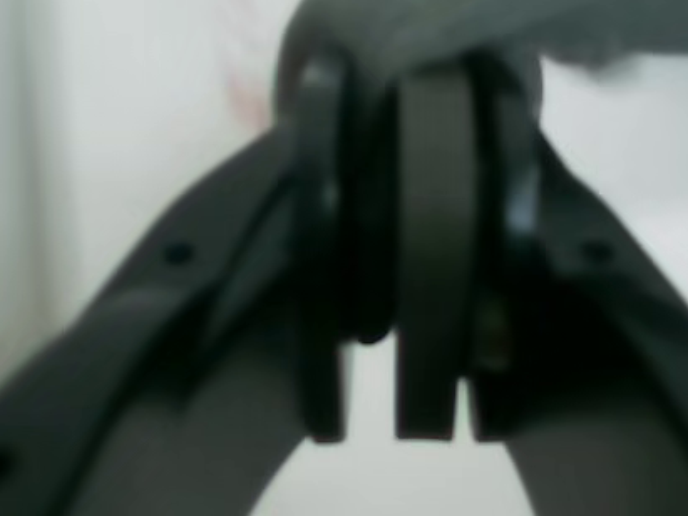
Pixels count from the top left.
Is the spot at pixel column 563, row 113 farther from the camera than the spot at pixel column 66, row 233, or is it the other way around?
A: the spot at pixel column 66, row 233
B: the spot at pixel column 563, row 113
A
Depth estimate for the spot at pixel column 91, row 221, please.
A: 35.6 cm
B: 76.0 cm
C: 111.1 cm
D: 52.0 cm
D
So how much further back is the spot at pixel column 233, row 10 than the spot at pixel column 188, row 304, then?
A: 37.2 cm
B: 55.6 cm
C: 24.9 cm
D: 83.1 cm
A
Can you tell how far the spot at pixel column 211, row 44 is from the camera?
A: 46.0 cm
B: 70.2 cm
A
